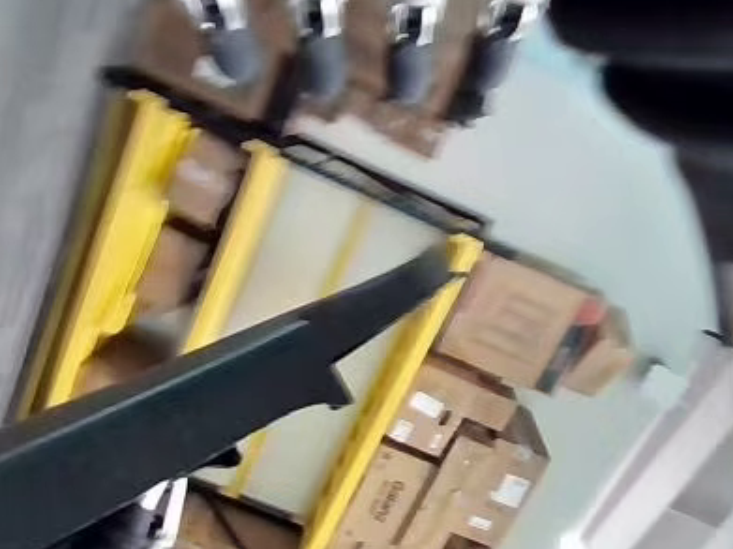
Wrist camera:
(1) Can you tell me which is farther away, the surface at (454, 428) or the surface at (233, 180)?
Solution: the surface at (454, 428)
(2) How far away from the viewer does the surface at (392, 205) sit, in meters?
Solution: about 2.02m
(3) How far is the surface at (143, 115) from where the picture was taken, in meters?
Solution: about 1.78m
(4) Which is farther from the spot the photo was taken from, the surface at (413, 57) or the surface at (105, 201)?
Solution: the surface at (105, 201)
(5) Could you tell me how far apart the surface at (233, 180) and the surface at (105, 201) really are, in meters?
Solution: about 0.46m
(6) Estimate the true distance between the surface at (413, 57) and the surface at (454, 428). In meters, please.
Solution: about 2.27m
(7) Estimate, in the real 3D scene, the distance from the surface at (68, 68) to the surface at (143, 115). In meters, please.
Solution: about 0.24m
